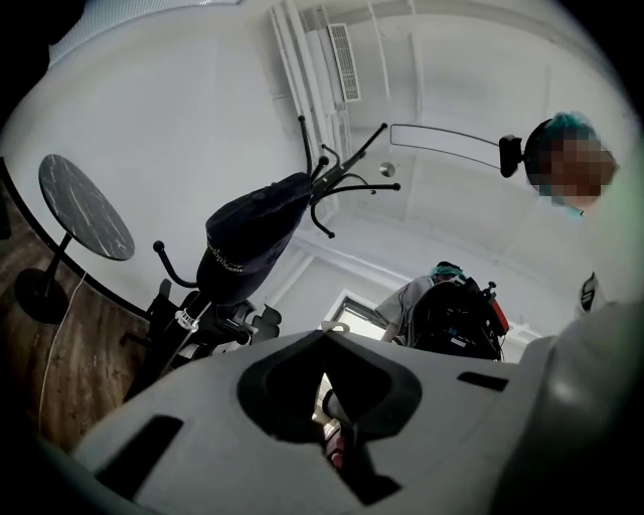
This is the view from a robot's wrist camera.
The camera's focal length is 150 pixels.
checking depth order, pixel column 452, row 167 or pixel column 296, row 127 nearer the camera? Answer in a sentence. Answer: It's pixel column 452, row 167.
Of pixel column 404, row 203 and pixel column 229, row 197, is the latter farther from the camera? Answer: no
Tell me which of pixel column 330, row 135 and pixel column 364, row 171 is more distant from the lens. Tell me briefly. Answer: Farther: pixel column 364, row 171
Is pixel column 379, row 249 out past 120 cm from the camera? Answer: yes
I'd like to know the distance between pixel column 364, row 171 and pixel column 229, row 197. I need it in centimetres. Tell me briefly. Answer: Estimated: 193 cm.
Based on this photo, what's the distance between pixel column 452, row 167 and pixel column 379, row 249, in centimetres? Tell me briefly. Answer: Just about 145 cm.
